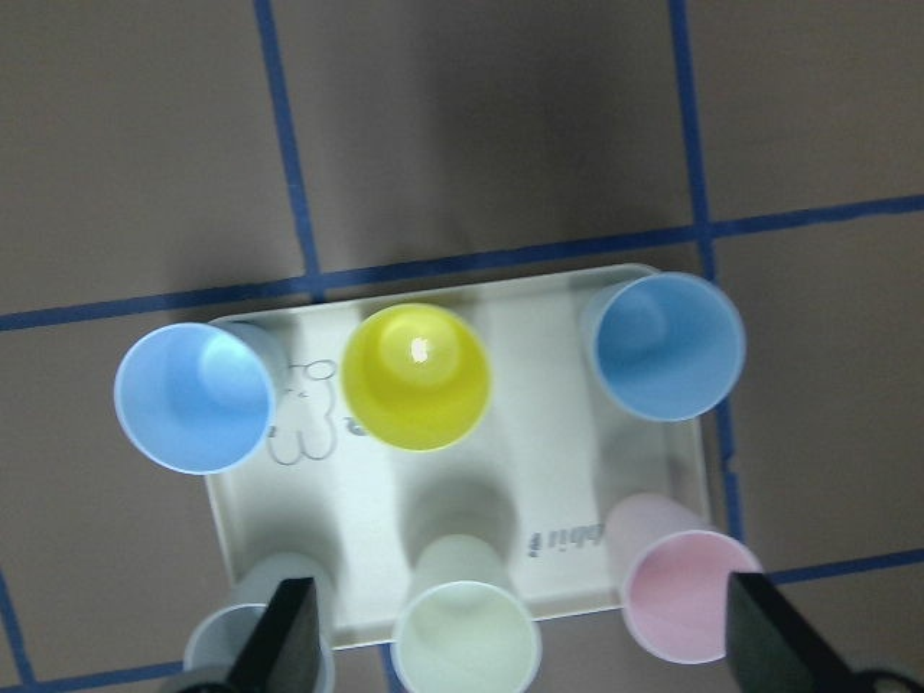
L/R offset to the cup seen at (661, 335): right 10.0 centimeters
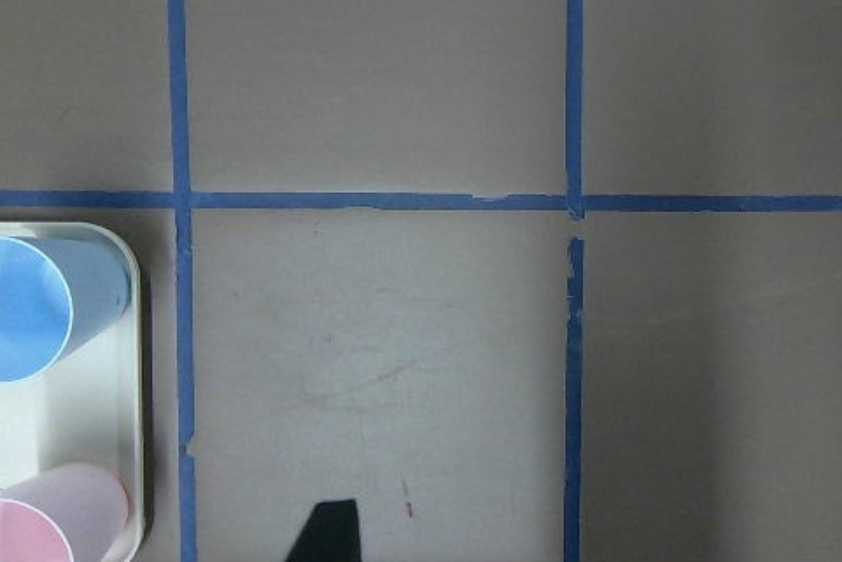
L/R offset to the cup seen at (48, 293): left 31.0 centimeters
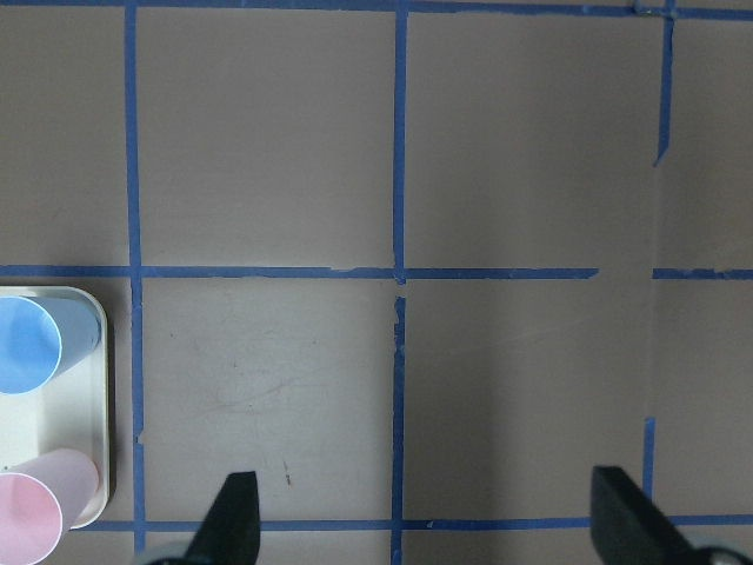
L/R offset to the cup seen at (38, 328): left 31.7 centimeters
